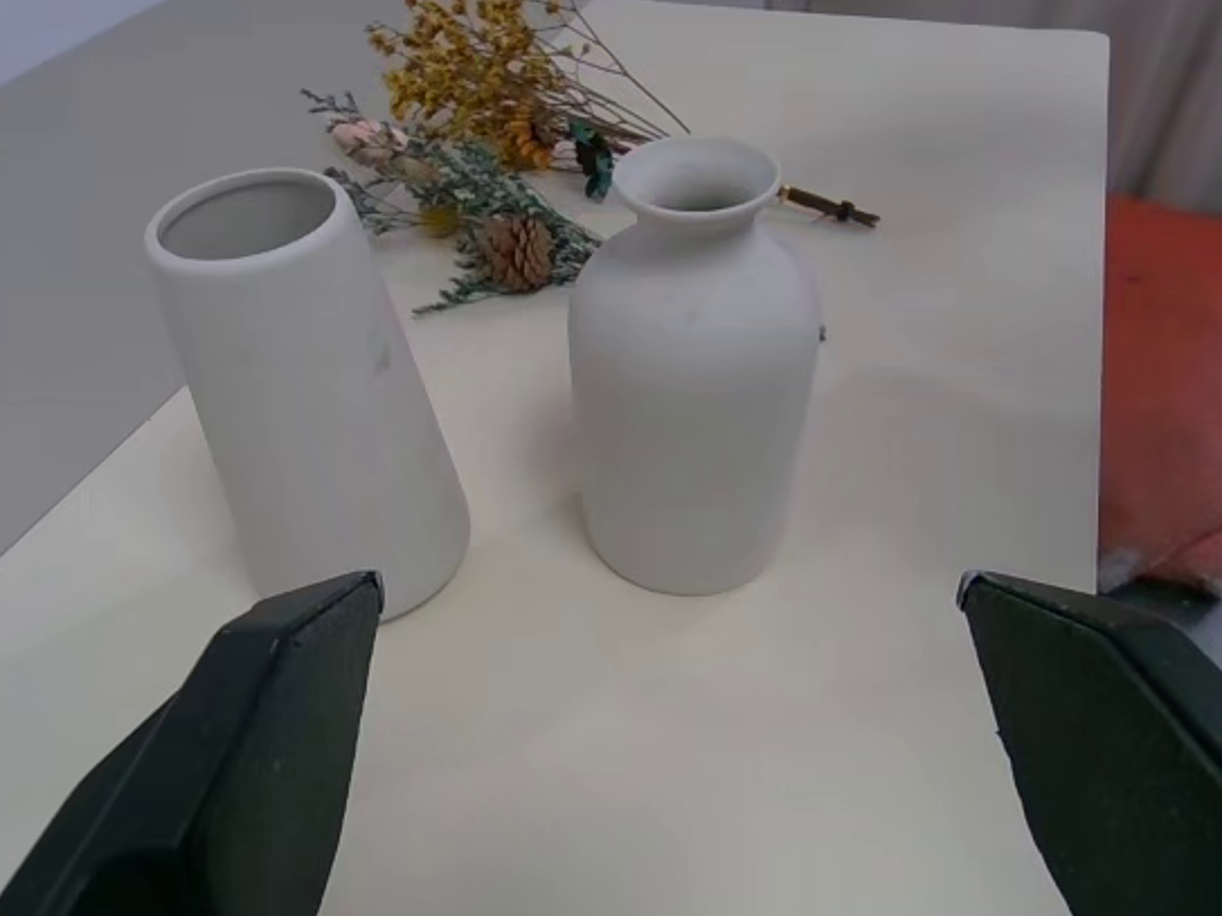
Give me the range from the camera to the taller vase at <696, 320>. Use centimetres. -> Estimated at 24.1 centimetres.
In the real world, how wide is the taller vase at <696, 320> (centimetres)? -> 7.0 centimetres
